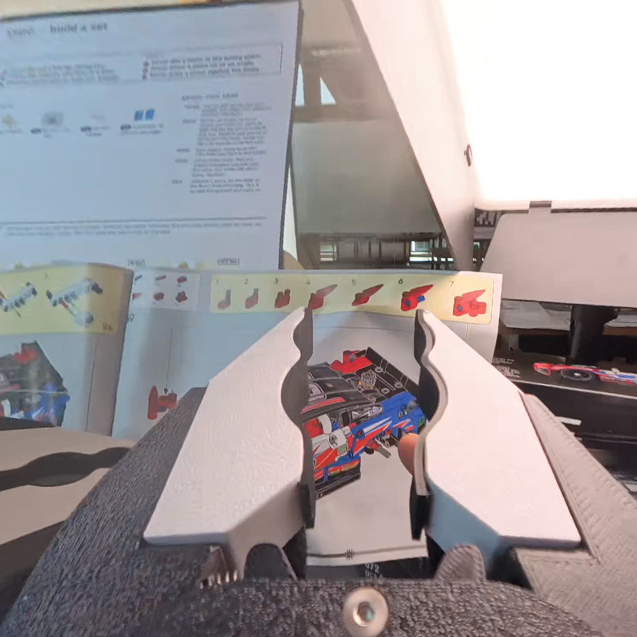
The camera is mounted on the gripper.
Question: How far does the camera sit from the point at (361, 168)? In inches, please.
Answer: That's 138.1 inches.

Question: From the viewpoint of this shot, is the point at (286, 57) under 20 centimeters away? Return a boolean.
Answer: False

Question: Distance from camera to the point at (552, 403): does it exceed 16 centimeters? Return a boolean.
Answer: True

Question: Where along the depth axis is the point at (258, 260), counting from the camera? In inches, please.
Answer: Estimated at 11.4 inches.

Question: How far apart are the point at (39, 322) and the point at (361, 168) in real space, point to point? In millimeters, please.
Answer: About 3529 millimeters.

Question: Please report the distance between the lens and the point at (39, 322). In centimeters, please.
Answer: Around 29.8 centimeters.

